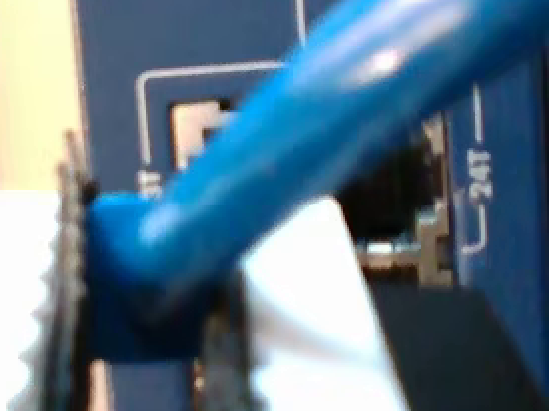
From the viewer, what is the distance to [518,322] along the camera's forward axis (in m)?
0.117

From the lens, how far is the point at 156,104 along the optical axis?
120 mm

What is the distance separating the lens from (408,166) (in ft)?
0.389

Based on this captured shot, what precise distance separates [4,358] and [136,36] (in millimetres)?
48

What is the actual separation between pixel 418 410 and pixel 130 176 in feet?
0.172

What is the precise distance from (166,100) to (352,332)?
42 millimetres

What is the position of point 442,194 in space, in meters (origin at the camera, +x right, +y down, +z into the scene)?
(0.016, -0.001, 0.118)

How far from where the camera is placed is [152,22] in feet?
0.389

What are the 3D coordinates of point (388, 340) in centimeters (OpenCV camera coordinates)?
(0.8, 0.9, 8.6)

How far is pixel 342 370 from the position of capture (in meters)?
0.081

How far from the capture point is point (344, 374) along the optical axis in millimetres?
81

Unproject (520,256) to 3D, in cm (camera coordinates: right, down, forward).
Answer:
(2.3, 0.5, 11.7)

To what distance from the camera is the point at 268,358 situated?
0.269ft

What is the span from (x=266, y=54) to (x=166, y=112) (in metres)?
0.011

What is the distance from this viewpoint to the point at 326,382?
8.0 centimetres

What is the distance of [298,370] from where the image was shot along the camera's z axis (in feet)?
0.265

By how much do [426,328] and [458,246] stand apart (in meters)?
0.031
